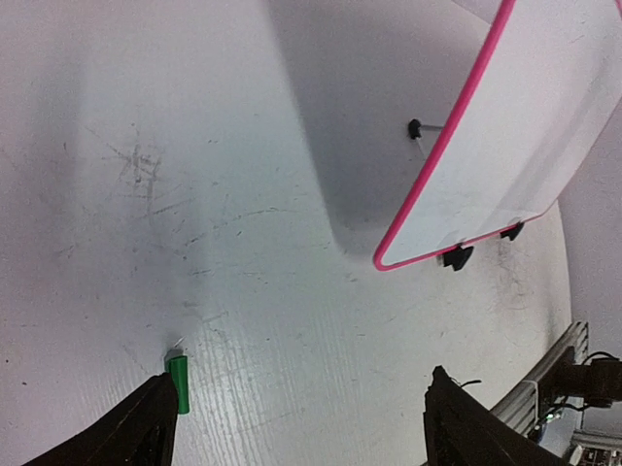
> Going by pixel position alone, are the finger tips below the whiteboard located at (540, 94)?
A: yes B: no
A
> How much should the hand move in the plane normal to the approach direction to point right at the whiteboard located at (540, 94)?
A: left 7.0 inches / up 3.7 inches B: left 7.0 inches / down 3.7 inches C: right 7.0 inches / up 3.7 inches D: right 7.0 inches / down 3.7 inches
C
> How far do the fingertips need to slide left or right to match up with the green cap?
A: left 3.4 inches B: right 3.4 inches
A
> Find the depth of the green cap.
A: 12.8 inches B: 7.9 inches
B
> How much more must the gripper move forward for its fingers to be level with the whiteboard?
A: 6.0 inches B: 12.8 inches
A
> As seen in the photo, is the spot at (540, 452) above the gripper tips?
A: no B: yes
A
